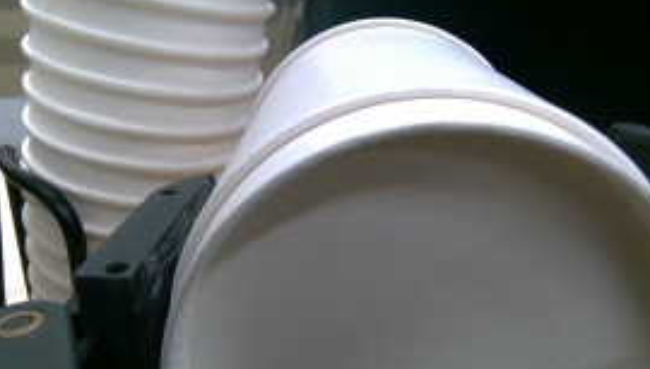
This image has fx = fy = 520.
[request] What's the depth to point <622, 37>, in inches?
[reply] Its depth is about 36.3 in.
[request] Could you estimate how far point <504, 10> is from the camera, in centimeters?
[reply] Roughly 117.8 cm.
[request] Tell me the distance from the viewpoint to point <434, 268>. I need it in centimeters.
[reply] Depth: 6.7 cm.
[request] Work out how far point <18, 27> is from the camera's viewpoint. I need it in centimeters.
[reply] It's 142.7 cm away.
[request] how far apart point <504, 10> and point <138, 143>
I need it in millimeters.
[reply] ~1165 mm
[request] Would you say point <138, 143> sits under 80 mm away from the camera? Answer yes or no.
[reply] No
